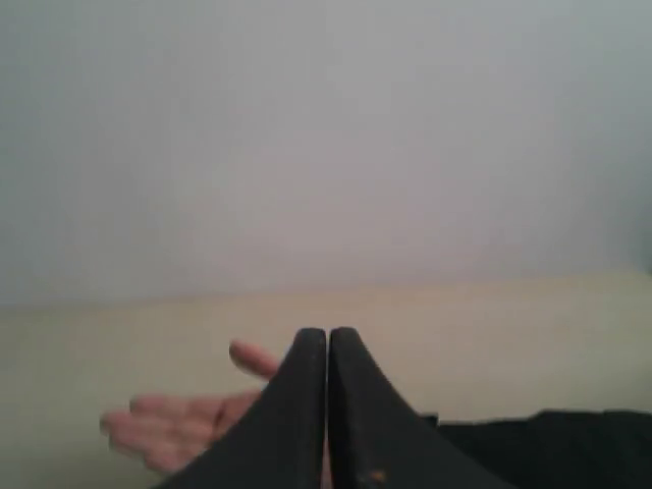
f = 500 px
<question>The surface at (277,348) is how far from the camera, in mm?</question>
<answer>640 millimeters</answer>
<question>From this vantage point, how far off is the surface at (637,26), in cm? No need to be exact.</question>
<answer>52 centimeters</answer>
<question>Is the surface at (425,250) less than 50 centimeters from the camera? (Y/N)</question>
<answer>N</answer>
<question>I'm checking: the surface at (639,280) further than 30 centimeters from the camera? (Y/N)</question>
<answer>Y</answer>
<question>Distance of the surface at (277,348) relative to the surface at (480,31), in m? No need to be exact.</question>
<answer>0.44 meters</answer>
